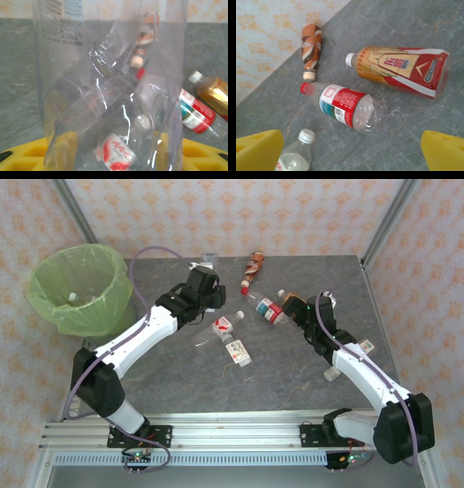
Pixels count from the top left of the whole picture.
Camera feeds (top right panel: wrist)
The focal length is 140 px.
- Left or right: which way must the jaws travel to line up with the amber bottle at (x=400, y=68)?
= right
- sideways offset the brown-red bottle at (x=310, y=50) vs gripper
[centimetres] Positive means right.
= -11.3
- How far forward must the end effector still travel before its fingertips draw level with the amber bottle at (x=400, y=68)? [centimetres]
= 12.6
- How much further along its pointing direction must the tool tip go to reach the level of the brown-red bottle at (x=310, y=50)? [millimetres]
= 321
